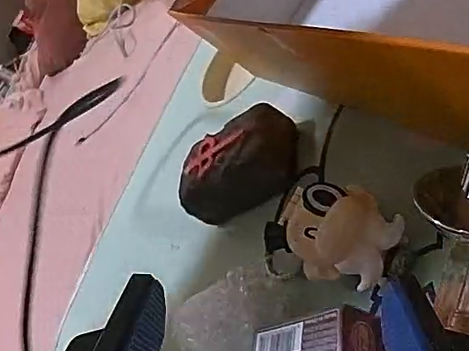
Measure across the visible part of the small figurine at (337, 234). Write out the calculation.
Actual size ≈ 3.5 cm
Opposite edges: (287, 208), (383, 258)
Size in the image = √((383 - 287)² + (258 - 208)²) = 108 px
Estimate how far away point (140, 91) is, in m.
0.765
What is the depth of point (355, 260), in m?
0.152
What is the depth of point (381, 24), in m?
0.235
